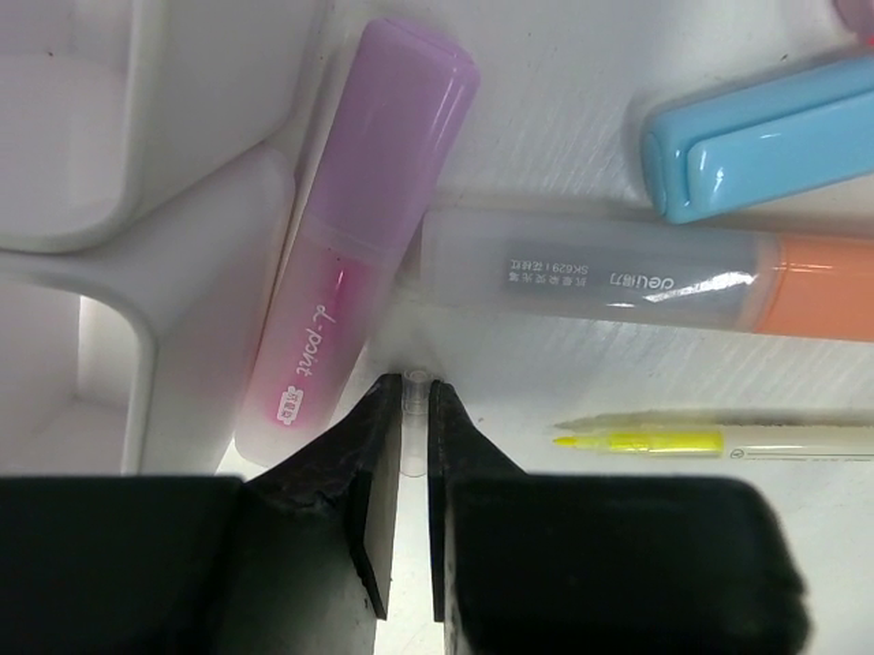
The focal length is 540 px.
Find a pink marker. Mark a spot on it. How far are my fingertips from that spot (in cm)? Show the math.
Where the fingertips would meet: pixel (415, 392), depth ≈ 14.9 cm
Pink marker: pixel (411, 85), depth ≈ 9.7 cm
Forward = object depth − fingertip depth = 9.7 − 14.9 = -5.2 cm
Right of the fingertips ≈ 0.1 cm
Down from the fingertips ≈ -6.2 cm
Distance = √(forward² + right² + down²) = √((-5.2)² + 0.1² + (-6.2)²) = 8.1 cm
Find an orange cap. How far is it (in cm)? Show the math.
Position in the image: (824, 292)
Edge pixels: (814, 336), (821, 238)
Size in the image = √((821 − 814)² + (336 − 238)²) = 98 px
True size ≈ 2.2 cm
Depth = focal length × true size / size in the image = 540 × 2.2 / 98 = 12.1 cm
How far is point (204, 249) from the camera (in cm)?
7.5
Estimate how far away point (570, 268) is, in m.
0.117
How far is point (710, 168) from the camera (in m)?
0.103
